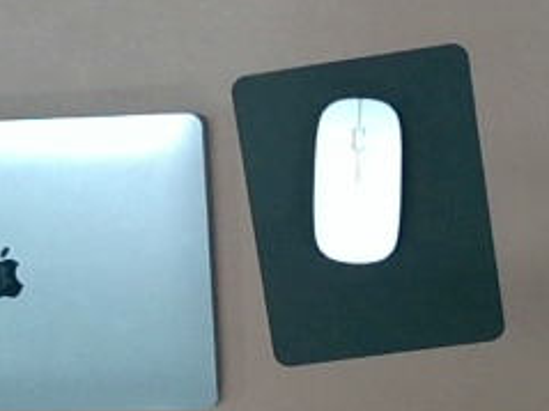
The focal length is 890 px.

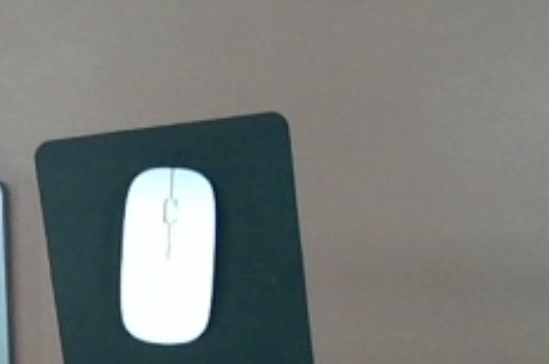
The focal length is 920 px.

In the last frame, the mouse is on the left.
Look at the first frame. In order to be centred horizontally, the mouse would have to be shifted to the left.
